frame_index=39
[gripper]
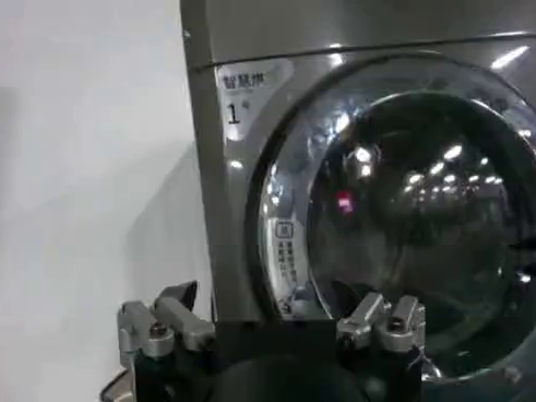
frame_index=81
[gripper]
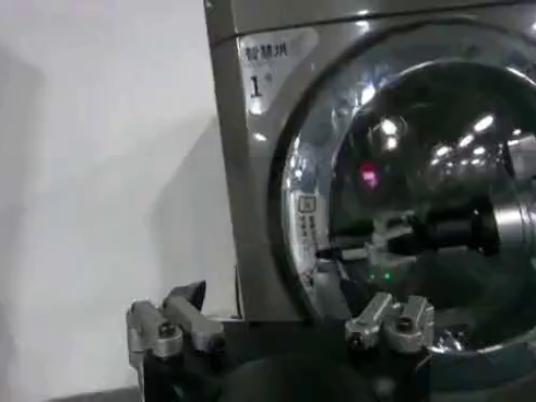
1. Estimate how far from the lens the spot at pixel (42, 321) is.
1.080m
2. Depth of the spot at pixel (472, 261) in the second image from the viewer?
0.609m
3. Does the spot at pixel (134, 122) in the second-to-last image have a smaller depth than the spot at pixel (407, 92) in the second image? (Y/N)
N
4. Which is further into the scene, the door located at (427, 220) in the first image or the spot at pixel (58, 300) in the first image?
the spot at pixel (58, 300) in the first image
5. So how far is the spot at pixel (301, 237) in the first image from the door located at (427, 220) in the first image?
0.251m
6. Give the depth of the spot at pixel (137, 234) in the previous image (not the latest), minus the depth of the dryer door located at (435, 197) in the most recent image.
0.507m
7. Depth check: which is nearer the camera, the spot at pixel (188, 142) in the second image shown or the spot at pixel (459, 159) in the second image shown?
the spot at pixel (459, 159) in the second image shown
